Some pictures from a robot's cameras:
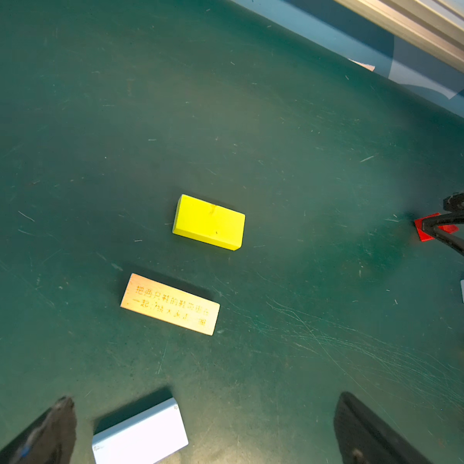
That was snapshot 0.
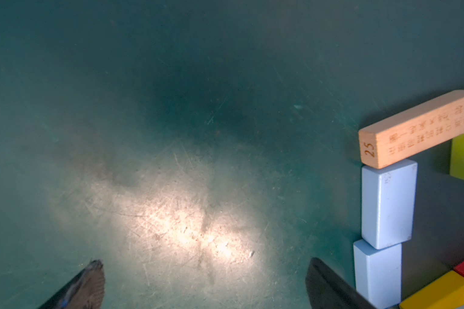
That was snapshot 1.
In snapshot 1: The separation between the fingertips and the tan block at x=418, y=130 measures six inches.
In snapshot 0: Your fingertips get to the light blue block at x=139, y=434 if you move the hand two inches to the left, four inches down and two inches forward.
